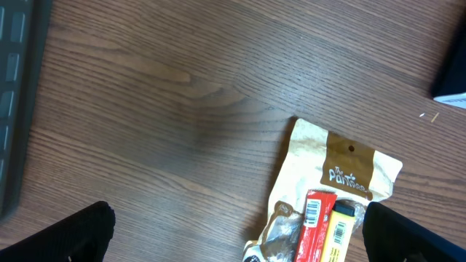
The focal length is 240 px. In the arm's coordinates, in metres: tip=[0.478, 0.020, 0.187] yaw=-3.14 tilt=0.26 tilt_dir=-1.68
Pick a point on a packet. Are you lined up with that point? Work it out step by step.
Packet: at (333, 166)
Where the gripper would land: (228, 128)
Gap right in the picture ≈ 0.118 m
Gap up in the picture ≈ -0.036 m
Picture right, in the arm's axes = (cos(yaw), sin(yaw)) = (cos(-3.14), sin(-3.14)) = (-1.000, -0.002)
Picture up, in the arm's axes = (-sin(yaw), cos(yaw)) = (0.002, -1.000)
Move = gap right × picture right + gap up × picture up = 0.118 × (-1.000, -0.002) + (-0.036) × (0.002, -1.000) = (-0.118, 0.036) m
Target = tip + move = (0.478, 0.020) + (-0.118, 0.036) = (0.360, 0.056) m
Distance to move = √((-0.118)² + 0.036²) = 0.123 m
Lined up (within 0.02 m)? 0.123 ≥ 0.02, so no
